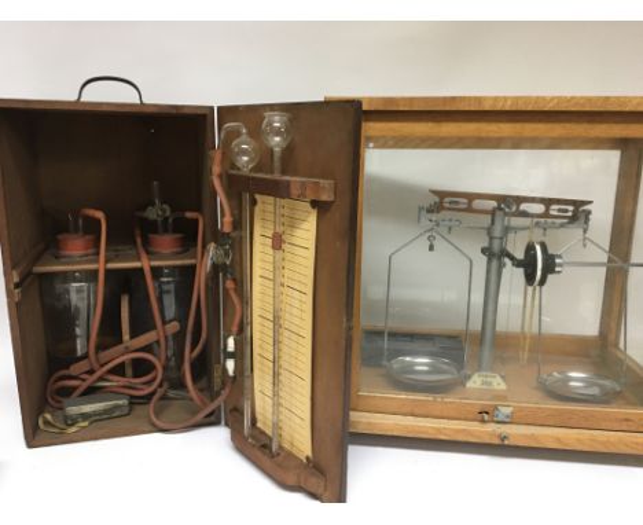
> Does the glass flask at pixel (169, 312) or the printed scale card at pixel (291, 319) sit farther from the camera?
The glass flask is deeper.
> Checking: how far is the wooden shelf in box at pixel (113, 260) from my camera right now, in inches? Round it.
I'd estimate 41 inches.
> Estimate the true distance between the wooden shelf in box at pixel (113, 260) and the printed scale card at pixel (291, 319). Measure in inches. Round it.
10 inches
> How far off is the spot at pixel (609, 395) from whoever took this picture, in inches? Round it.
About 40 inches from the camera.
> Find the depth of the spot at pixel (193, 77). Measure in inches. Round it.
The depth is 48 inches.
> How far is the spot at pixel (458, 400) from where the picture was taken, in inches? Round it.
Around 39 inches.
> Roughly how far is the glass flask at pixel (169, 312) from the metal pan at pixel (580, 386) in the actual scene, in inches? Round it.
Somewhere around 19 inches.
